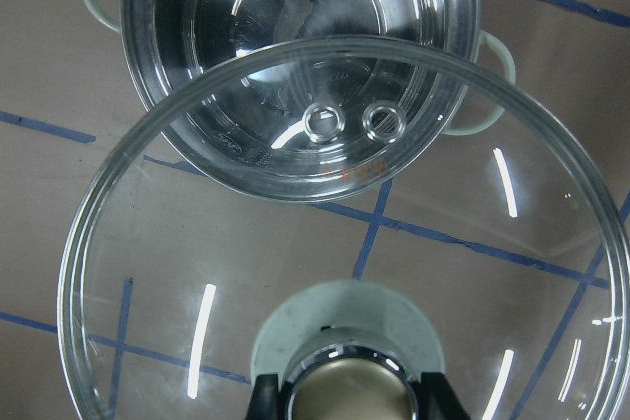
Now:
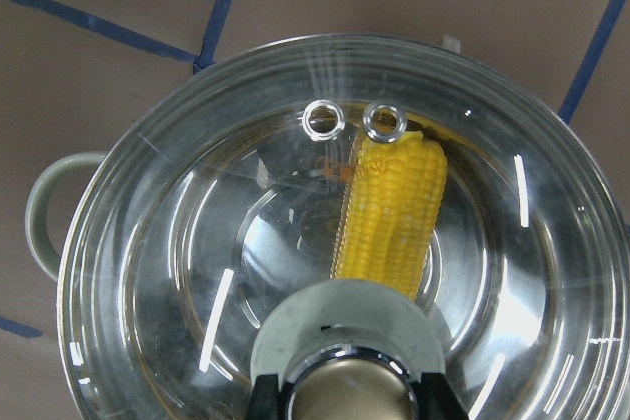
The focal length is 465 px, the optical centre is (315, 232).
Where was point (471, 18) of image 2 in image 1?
out of view
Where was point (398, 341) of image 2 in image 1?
moved
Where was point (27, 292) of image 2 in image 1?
[82, 105]
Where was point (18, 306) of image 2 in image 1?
[76, 117]
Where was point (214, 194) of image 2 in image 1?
out of view
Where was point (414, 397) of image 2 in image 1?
moved
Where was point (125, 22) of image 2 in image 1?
out of view
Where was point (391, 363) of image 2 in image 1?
moved
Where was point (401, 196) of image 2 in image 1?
out of view
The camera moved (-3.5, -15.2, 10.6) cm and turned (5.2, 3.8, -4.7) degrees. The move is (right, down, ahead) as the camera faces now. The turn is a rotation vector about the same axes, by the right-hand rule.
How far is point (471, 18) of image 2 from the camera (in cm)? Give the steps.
In image 1: out of view, so can't triangulate
Depth by eye ≈ 30.2 cm
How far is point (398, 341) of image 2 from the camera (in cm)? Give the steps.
In image 1: it moved, so can't triangulate
Depth by eye ≈ 16.1 cm
